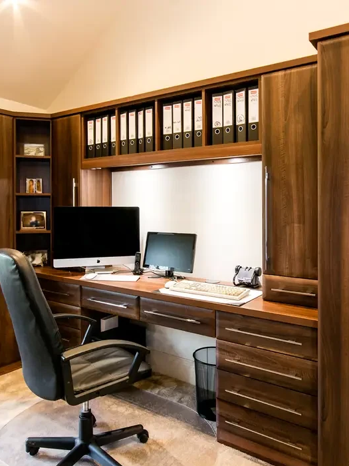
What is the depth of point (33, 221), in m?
3.311
